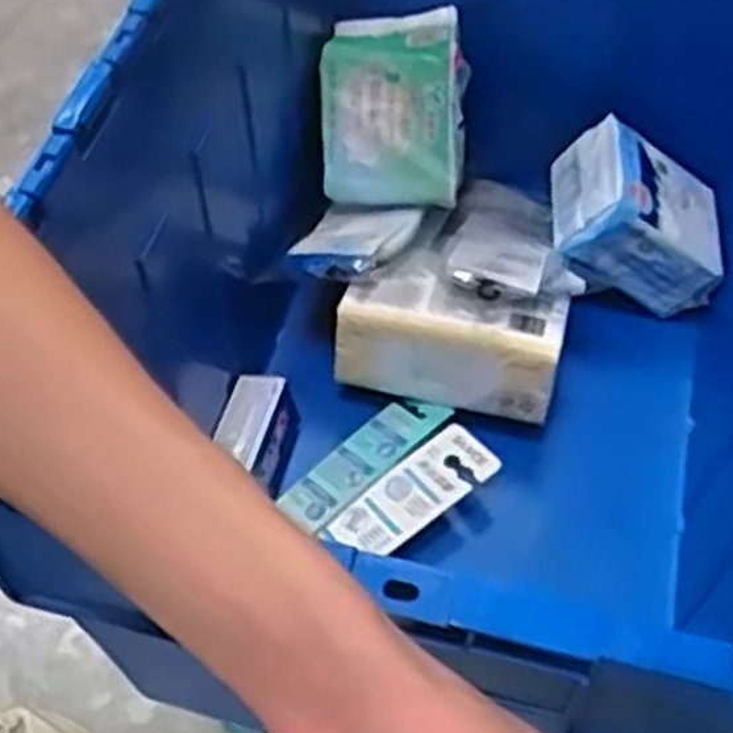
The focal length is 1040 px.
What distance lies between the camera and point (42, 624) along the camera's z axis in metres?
1.10

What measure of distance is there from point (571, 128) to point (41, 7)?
1.19 meters

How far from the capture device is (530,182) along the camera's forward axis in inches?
35.04

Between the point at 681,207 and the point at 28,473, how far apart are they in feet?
1.93

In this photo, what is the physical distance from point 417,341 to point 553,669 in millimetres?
380

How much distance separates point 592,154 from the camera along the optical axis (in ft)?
2.60

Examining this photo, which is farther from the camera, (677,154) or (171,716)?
(171,716)

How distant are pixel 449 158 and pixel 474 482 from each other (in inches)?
9.56

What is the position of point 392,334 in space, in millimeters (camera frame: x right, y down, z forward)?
(18, -22, 722)

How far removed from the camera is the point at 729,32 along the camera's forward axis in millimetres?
720

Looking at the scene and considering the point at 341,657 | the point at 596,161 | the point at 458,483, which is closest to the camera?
the point at 341,657

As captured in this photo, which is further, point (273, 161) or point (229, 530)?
point (273, 161)

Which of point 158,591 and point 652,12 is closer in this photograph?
point 158,591

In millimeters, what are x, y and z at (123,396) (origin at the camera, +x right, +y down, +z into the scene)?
(-79, 10, 336)

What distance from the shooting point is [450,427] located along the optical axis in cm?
73.6

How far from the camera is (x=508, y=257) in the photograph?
74.1cm

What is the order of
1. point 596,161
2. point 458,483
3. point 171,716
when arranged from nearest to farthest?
point 458,483, point 596,161, point 171,716

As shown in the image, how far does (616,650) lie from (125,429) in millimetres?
177

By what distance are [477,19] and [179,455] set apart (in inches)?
24.46

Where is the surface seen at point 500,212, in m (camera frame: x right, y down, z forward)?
(0.109, -0.125, 0.845)

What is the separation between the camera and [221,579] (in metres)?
0.32

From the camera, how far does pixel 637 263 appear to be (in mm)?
782

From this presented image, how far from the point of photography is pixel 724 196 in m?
0.82
